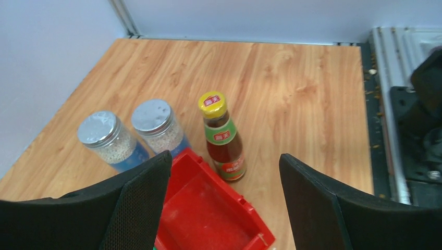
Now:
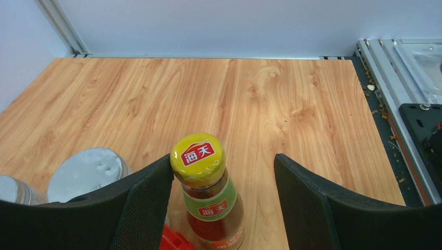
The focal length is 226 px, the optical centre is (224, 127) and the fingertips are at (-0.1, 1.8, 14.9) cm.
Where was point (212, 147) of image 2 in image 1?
[219, 97]
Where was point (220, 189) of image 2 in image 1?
[225, 123]
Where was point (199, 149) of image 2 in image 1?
[213, 98]
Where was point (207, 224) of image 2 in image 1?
[217, 148]
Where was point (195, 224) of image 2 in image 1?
[211, 147]
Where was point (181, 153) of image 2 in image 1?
[203, 100]
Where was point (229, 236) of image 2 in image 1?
[232, 160]
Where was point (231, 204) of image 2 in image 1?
[233, 135]
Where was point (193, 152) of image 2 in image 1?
[209, 100]
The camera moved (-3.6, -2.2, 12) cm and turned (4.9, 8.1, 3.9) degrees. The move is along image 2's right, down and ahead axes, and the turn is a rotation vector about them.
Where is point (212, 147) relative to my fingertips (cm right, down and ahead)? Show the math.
Match in image 1: (219, 97)
Lens distortion: small
Corrected for the turn = (219, 97) rotated by (-4.9, -8.1, -3.9) degrees = (185, 118)
Parallax in y = 118 - 147 = -29 px
Pixels from centre = 118 - 127 = -9 px
Depth = (focal length * move down - pixels from centre * move ahead) / parallax = (226 * (-2.2) - (-9) * 12) / (-29) = (-497.2 - (-108)) / (-29) = -389.2 / (-29) = 13.4 cm
Right of the camera = (x - centre x) * depth / focal length = (212 - 224) * 13.4 / 226 = -0.7 cm
Down from the camera = (y - centre y) * depth / focal length = (147 - 127) * 13.4 / 226 = 1.2 cm
From the fingertips = (right, down, depth) - fingertips = (-0.7, 1.2, 13.4) - (-0.1, 1.8, 14.9) = (-0.6, -0.6, -1.5) cm
Between the fingers? maybe
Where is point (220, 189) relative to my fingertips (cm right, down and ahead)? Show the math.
Match in image 1: (225, 123)
Lens distortion: small
Corrected for the turn = (225, 123) rotated by (-4.9, -8.1, -3.9) degrees = (193, 143)
Parallax in y = 143 - 189 = -46 px
Pixels from centre = 143 - 127 = 16 px
Depth = (focal length * move down - pixels from centre * move ahead) / parallax = (226 * (-2.2) - 16 * 12) / (-46) = (-497.2 - 192) / (-46) = -689.2 / (-46) = 15.0 cm
Right of the camera = (x - centre x) * depth / focal length = (220 - 224) * 15.0 / 226 = -0.3 cm
Down from the camera = (y - centre y) * depth / focal length = (189 - 127) * 15.0 / 226 = 4.1 cm
From the fingertips = (right, down, depth) - fingertips = (-0.3, 4.1, 15.0) - (-0.1, 1.8, 14.9) = (-0.2, 2.3, 0.1) cm
Between the fingers? maybe
